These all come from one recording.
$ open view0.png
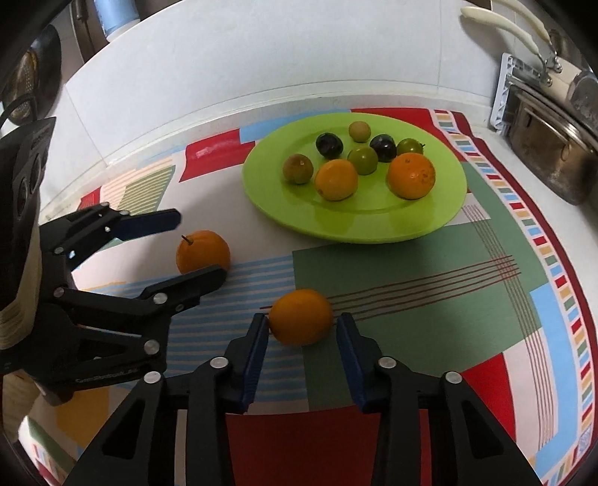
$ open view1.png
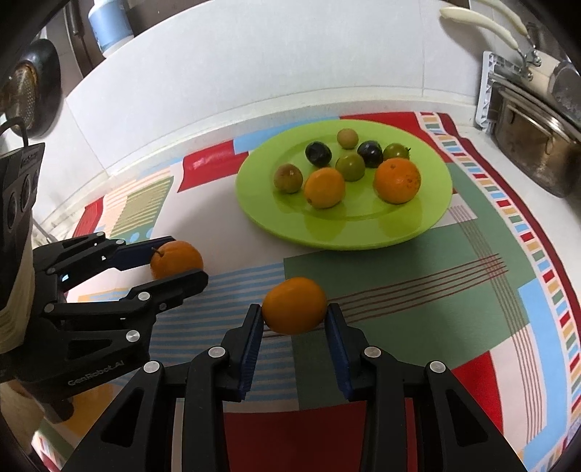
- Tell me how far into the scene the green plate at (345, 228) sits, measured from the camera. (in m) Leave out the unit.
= 0.161
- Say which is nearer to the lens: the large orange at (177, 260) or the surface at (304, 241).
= large orange at (177, 260)
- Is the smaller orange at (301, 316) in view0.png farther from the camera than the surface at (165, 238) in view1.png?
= No.
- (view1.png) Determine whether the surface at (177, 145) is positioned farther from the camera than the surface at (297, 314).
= Yes.
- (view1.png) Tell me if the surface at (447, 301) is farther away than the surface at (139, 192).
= No.
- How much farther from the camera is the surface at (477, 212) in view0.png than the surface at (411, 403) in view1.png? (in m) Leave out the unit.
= 0.073
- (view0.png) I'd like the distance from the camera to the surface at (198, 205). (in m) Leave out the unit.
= 0.217
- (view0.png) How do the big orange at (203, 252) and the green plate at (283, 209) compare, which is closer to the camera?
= big orange
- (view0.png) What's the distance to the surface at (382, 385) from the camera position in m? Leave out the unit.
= 0.069
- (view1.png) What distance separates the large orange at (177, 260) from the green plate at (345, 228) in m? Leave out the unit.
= 0.118
